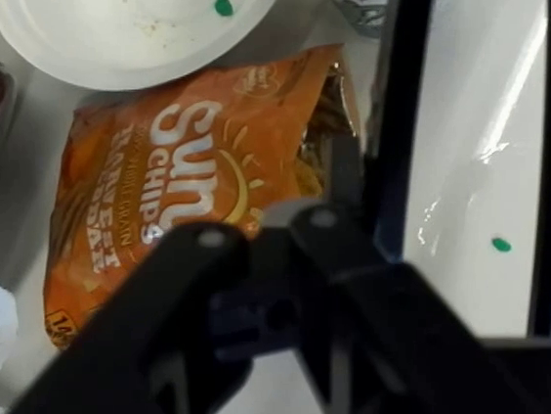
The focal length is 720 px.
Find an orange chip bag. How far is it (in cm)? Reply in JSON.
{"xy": [199, 153], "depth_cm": 27.1}
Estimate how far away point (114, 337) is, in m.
0.094
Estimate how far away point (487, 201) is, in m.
0.326
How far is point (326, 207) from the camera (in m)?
0.127
